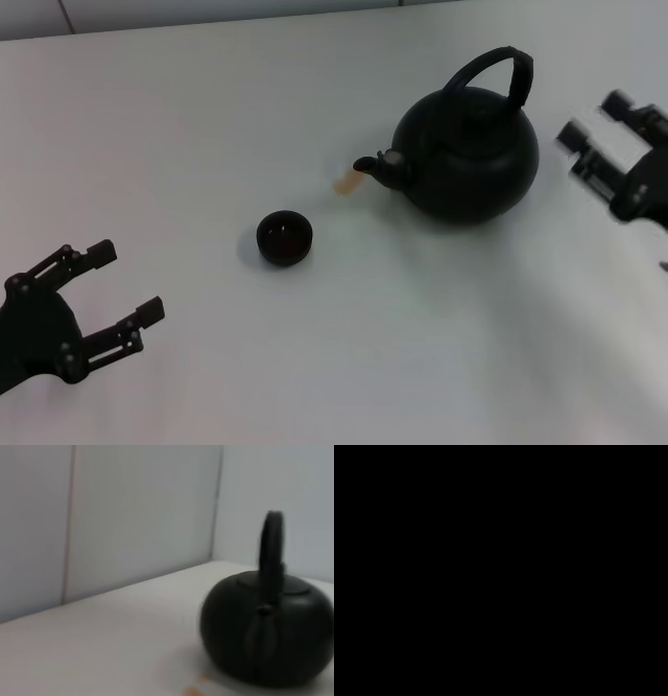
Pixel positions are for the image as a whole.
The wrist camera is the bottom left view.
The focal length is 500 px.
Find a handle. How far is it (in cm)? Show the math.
Location: (272, 543)
Endpoints: (259, 555), (281, 555)
Size in pixels = 281 - 259 = 22 px
Actual size ≈ 1.9 cm
Depth = focal length × actual size / size in pixels = 500 × 1.9 / 22 = 43.2 cm
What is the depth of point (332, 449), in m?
0.849
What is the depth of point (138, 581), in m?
0.781
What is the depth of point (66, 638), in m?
0.532
